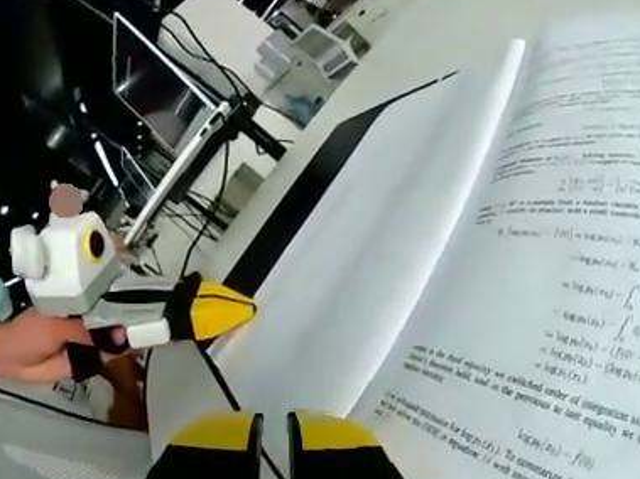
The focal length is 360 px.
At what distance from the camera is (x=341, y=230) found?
24.7cm

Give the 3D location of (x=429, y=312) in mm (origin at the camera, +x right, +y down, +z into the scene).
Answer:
(43, 28, 132)

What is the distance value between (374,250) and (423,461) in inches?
4.83

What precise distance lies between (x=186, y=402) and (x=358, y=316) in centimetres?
18.4

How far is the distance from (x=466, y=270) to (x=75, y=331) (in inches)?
10.73

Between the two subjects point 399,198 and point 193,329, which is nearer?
point 399,198

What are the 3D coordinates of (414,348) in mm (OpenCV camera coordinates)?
(36, 40, 126)

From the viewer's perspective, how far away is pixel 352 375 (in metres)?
0.142

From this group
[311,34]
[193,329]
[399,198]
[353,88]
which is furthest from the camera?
[311,34]

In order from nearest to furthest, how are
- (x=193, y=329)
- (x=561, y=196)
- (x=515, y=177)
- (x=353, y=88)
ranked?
(x=561, y=196) → (x=515, y=177) → (x=193, y=329) → (x=353, y=88)

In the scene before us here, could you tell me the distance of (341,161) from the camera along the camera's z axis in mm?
351

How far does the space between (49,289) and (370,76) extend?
511 millimetres

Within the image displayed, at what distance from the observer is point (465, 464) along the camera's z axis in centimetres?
8.0

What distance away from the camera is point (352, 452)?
0.079m

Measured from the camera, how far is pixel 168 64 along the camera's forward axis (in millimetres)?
458

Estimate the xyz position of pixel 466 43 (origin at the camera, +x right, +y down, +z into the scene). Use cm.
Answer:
(16.0, -20.5, 31.1)

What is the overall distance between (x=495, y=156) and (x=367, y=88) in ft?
1.214

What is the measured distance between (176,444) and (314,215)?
24.6 centimetres

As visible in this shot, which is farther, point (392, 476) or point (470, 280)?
point (470, 280)

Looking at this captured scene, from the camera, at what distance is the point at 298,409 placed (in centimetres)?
15.2

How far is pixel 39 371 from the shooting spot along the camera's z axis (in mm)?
224

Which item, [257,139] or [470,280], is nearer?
[470,280]

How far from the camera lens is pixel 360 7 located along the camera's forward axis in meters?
2.434
